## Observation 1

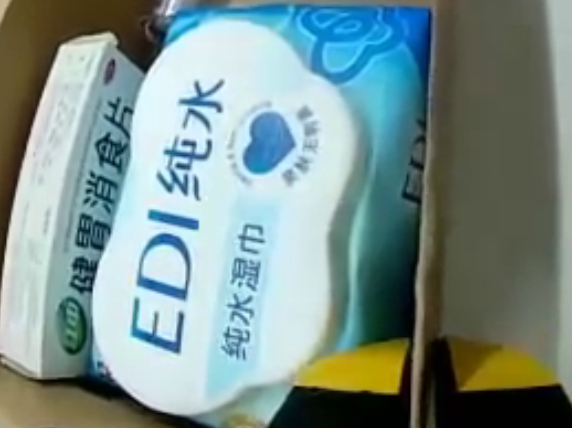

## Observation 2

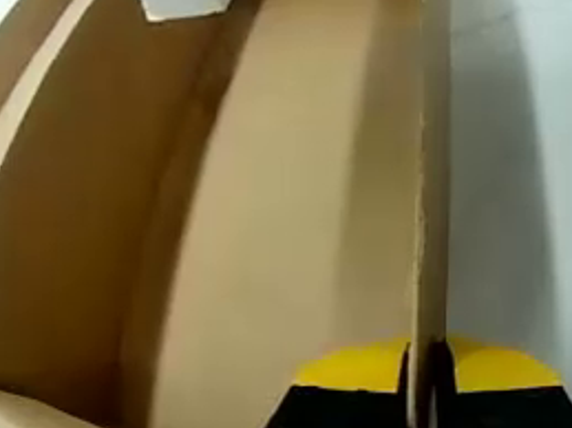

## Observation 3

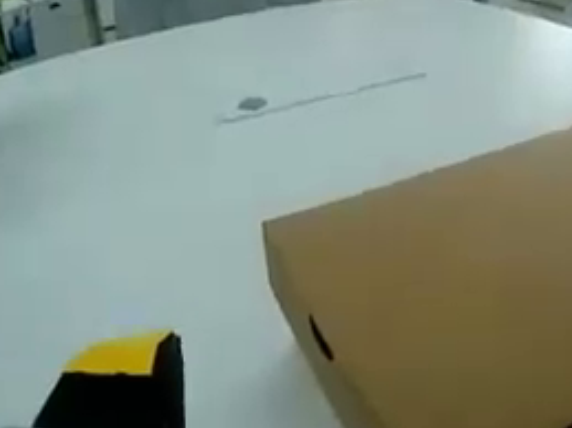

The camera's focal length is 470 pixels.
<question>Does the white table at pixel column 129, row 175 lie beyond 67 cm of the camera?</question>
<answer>No.</answer>
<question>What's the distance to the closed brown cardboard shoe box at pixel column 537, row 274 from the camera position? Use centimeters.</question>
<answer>16.6 cm.</answer>
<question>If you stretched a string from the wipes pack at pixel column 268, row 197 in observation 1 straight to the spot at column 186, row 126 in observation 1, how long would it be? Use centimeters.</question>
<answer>3.4 cm.</answer>
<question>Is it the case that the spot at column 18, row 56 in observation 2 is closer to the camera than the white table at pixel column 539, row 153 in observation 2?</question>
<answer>No.</answer>
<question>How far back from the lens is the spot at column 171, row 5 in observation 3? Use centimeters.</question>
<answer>123.0 cm.</answer>
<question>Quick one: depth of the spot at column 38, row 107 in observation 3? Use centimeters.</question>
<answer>70.6 cm.</answer>
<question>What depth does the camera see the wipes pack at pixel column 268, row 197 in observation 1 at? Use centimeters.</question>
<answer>11.4 cm.</answer>
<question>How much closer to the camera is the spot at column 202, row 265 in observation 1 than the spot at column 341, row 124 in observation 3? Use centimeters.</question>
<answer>39.3 cm.</answer>
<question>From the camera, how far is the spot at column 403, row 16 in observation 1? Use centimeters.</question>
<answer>12.2 cm.</answer>
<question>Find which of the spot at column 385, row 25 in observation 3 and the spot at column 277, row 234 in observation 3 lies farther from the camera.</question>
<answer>The spot at column 385, row 25 in observation 3.</answer>
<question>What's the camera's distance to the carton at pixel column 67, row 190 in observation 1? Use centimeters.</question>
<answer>14.2 cm.</answer>
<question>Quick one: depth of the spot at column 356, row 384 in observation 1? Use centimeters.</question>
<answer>8.8 cm.</answer>
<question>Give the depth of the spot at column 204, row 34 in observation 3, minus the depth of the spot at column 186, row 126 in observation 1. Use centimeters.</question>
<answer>82.0 cm.</answer>
